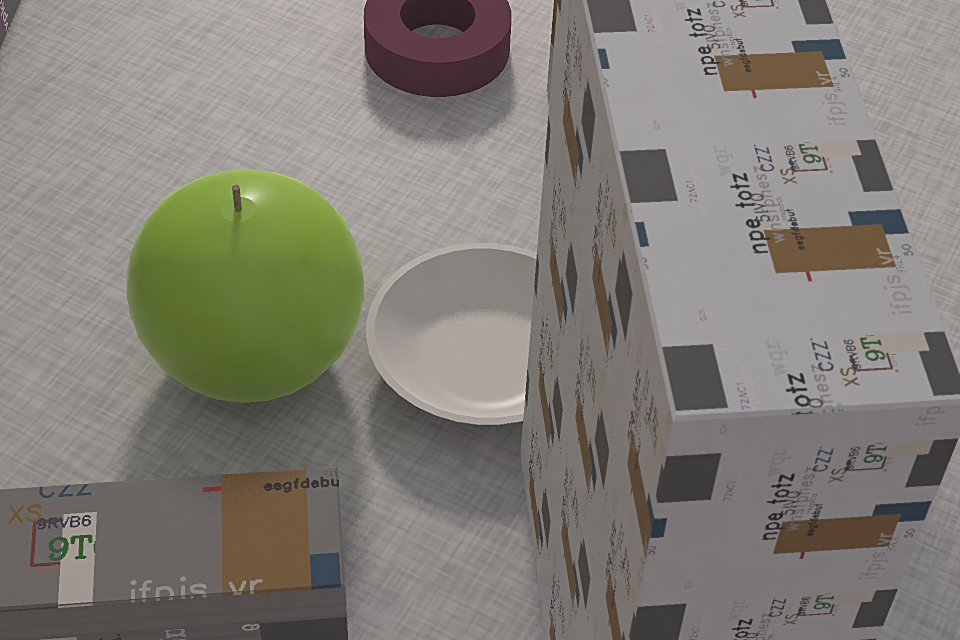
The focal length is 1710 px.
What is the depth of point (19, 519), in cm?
53.2
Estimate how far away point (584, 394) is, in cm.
43.7
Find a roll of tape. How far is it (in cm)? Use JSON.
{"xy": [437, 56], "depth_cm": 70.8}
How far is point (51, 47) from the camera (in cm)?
73.3
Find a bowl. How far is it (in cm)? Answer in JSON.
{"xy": [457, 331], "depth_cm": 63.1}
